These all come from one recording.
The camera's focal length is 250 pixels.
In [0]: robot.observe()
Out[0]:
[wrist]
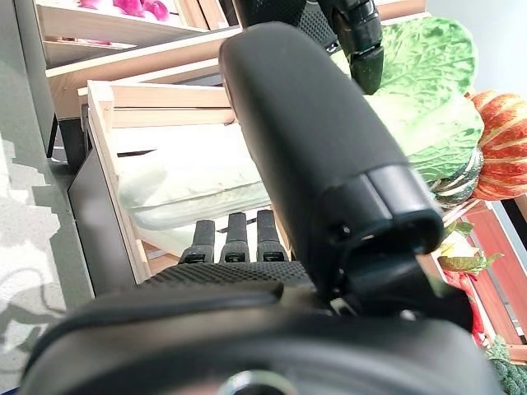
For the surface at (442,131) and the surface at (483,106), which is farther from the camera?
Between the surface at (442,131) and the surface at (483,106), the one lying at greater depth is the surface at (483,106).
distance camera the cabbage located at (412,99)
In this image, the depth of the cabbage located at (412,99) is roughly 19.7 centimeters.
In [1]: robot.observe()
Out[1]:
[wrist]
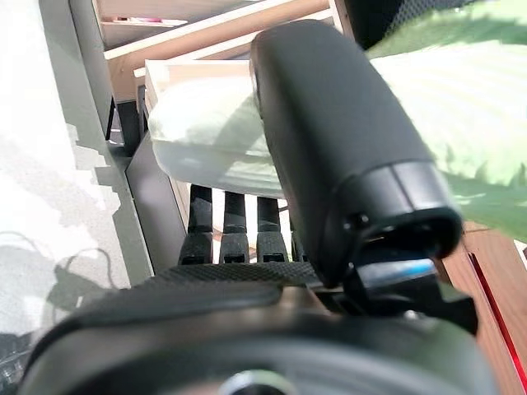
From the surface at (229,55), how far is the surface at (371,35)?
Going straight from the surface at (229,55) to the surface at (371,35) covers 28.8 centimeters.
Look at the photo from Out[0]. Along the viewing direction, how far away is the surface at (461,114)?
The surface at (461,114) sits 19.2 centimeters from the camera.
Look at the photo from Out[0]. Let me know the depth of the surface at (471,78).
The z-distance from the camera to the surface at (471,78) is 18.9 centimeters.
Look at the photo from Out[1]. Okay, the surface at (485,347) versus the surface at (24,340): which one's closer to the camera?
Between the surface at (24,340) and the surface at (485,347), the nearer to the camera turns out to be the surface at (485,347).
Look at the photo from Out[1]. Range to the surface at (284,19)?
Judging by eye, the surface at (284,19) is 52.9 centimeters from the camera.
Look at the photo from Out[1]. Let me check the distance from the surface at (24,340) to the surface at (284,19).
Measured in 3D, the distance from the surface at (24,340) to the surface at (284,19) is 87.7 centimeters.
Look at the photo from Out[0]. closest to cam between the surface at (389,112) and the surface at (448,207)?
When the surface at (389,112) and the surface at (448,207) are compared by distance to the camera, the closer is the surface at (389,112).
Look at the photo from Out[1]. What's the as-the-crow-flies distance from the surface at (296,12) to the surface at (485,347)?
The surface at (485,347) lies at a distance from the surface at (296,12) of about 73.1 centimeters.
